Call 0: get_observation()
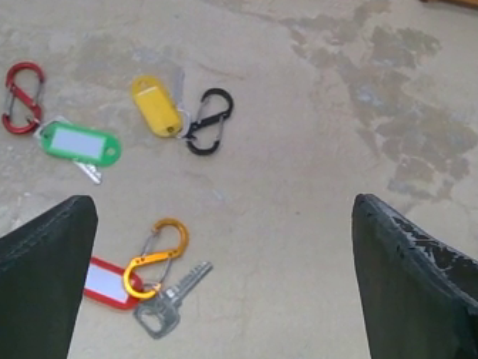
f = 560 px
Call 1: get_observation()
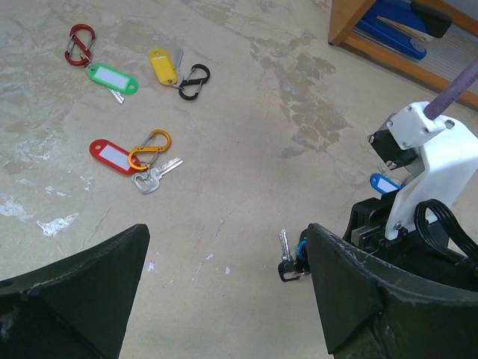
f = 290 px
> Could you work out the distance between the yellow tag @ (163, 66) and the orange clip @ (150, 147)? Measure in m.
0.095 metres
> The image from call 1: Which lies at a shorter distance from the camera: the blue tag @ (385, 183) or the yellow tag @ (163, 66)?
the yellow tag
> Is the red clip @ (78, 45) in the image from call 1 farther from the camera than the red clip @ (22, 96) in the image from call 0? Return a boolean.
false
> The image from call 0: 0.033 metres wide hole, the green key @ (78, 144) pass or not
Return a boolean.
true
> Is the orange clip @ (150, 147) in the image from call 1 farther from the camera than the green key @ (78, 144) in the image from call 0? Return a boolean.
false
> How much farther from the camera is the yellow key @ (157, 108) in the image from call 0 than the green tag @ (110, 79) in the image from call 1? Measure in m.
0.070 metres
